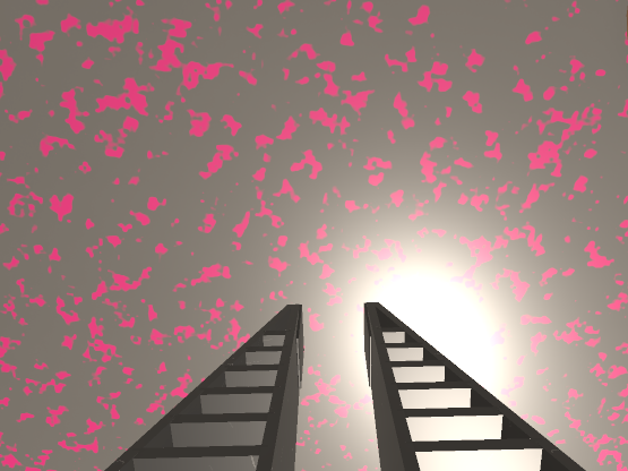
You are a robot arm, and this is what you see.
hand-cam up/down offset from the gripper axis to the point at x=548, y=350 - Down: 61 mm
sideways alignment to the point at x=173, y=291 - Left: 73 mm
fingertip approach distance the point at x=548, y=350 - 84 mm
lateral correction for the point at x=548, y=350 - Right
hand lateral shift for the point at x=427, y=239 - Right: 43 mm
